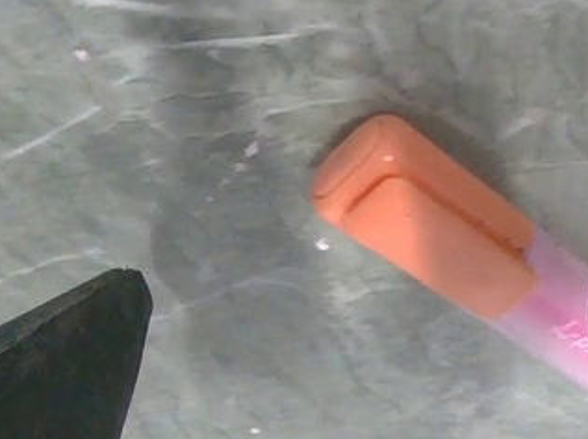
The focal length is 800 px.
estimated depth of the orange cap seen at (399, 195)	14 cm
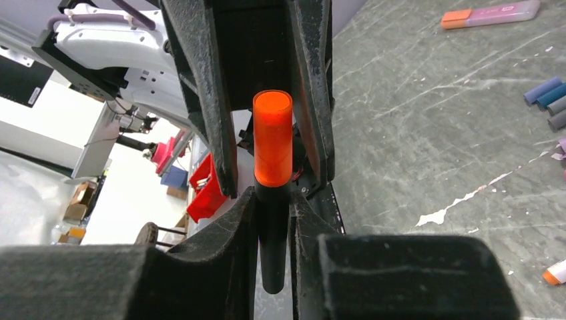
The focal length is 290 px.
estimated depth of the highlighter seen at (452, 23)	41 cm
